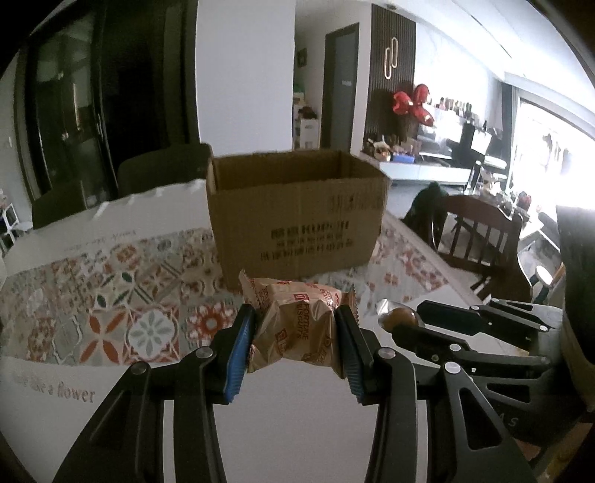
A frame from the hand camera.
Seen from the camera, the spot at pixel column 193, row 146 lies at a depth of sixty-five centimetres.
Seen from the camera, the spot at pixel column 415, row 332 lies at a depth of twelve centimetres.
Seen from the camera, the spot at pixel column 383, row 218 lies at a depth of forty-nine centimetres.
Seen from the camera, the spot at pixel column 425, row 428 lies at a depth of sixteen centimetres.
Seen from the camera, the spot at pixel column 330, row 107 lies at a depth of two hundred ninety-seven centimetres.
